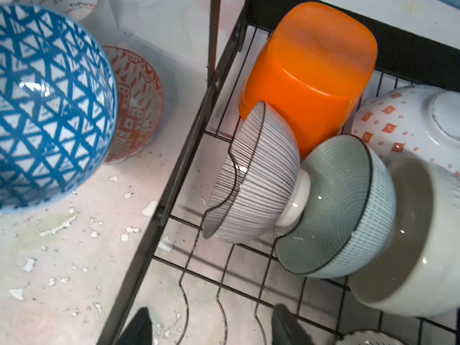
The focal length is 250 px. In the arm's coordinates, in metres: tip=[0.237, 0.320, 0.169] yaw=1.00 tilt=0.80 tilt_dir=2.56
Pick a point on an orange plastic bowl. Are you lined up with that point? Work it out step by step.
Orange plastic bowl: at (308, 70)
Going straight down, the gripper lands at: (204, 288)
Error right in the image: about 0.082 m
Error up in the image: about 0.154 m
Image right, in the arm's axes = (cos(yaw), sin(yaw)) = (cos(1.00), sin(1.00)) = (0.540, 0.841)
Image up, in the arm's axes = (-sin(yaw), cos(yaw)) = (-0.841, 0.540)
Move = error right * image right + error up * image up = 0.082 * (0.540, 0.841) + 0.154 * (-0.841, 0.540) = (-0.085, 0.152) m
Goal = tip + move = (0.237, 0.320) + (-0.085, 0.152) = (0.152, 0.472) m
Length of the move = sqrt((-0.085)^2 + 0.152^2) = 0.174 m
Lined up (within 0.02 m)? 0.174 >= 0.02, so no
